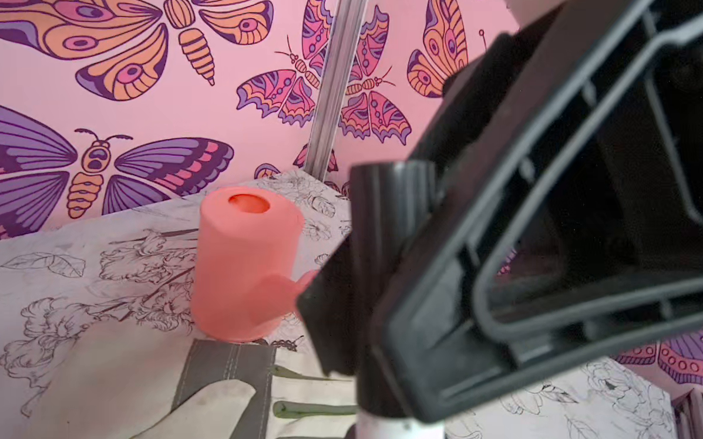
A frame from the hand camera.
Distance of the surface at <61, 42> from the lens, in millimetres? Number only. -> 427
Could you estimate how far the surface at <406, 115> is from the camera, in millimetres? Number only. -> 695
If I'm looking through this camera, how far away is the surface at <309, 438>, in millimetres? Number only. -> 335
i need the depth for the surface at <670, 161>
Measure in millimetres. Number only. -> 64
how far is the surface at <595, 357> from the surface at <670, 161> in real life
Measure in millimetres. Number only. -> 36
how far is it the surface at <419, 34> to the surface at <309, 438>
Measure in millimetres. Number only. -> 572
